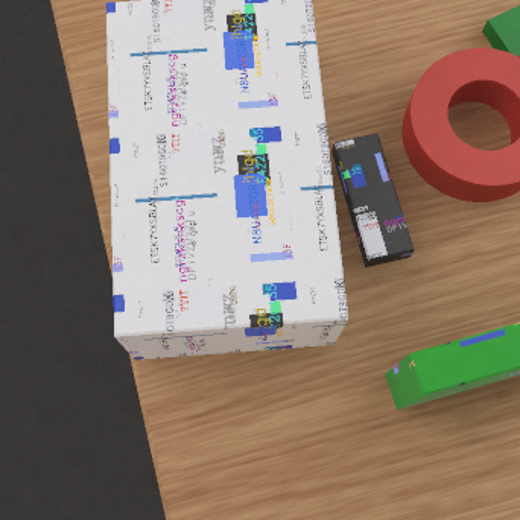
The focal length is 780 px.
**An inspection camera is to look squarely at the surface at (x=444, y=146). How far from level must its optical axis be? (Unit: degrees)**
90

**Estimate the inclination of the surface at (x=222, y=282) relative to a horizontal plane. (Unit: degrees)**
0

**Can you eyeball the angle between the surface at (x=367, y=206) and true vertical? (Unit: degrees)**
90

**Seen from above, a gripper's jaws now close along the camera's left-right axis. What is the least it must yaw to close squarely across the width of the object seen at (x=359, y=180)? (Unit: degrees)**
16

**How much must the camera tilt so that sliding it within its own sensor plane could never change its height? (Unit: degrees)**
16

